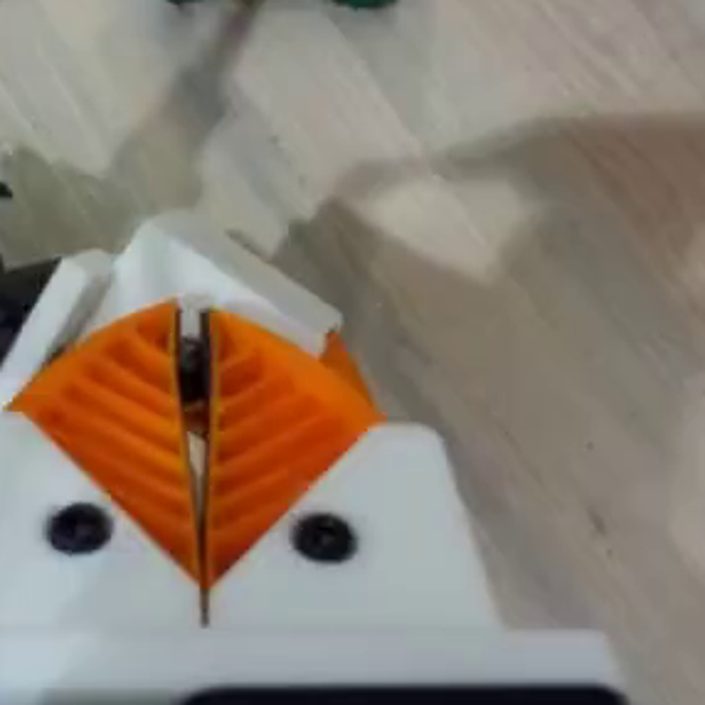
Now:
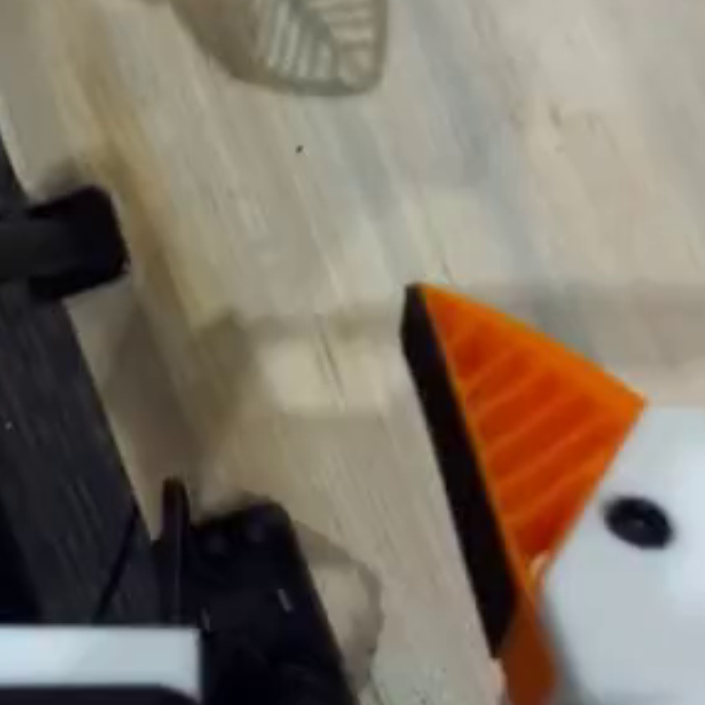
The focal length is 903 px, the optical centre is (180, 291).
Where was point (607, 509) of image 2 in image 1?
on the gripper
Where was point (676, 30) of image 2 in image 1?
[700, 422]
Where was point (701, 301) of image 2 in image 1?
out of view
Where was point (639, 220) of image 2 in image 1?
out of view
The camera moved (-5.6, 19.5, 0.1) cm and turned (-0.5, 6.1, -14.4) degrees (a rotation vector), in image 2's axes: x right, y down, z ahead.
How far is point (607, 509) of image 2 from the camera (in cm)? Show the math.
Match in image 1: it moves with the camera, so can't triangulate
Estimated depth ~ 9.5 cm
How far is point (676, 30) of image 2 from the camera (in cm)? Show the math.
Match in image 1: (700, 422)
Lens distortion: small
Without the rotation = (700, 422) rotated by (0.5, -6.1, 14.4) degrees = (535, 515)
Shift in y = 515 - 30 = 485 px
Pixels from centre = 515 - 291 = 224 px
Depth = (focal length * move down - pixels from centre * move ahead) / shift = (903 * 19.5 - 224 * 0.1) / 485 = (17608.5 - 22.4) / 485 = 17586.1 / 485 = 36.3 cm
